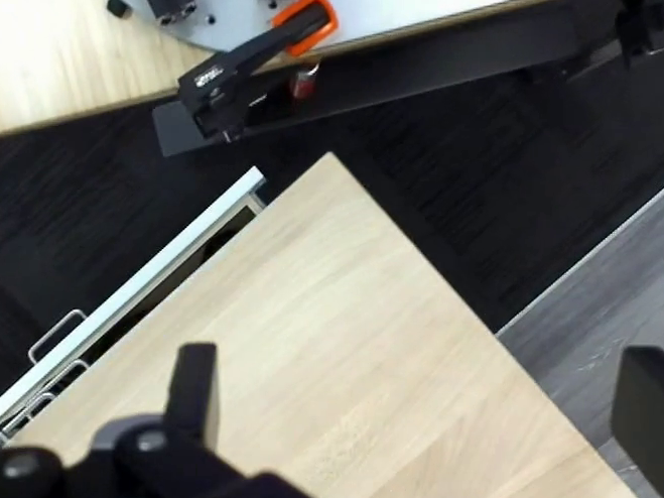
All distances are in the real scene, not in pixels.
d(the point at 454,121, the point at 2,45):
0.897 m.
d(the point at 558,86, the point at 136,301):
0.770 m.
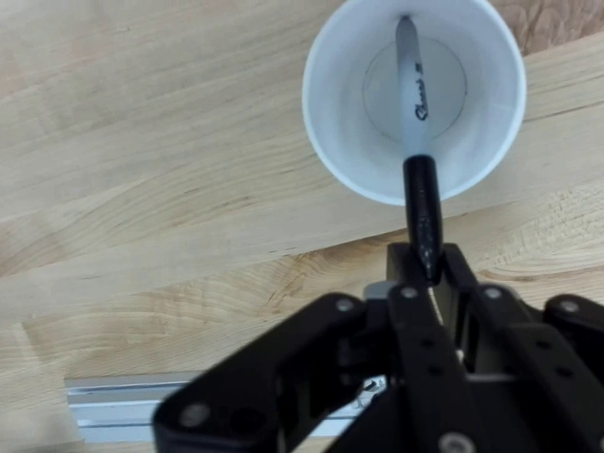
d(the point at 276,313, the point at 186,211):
0.102 m.
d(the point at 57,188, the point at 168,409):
0.332 m.
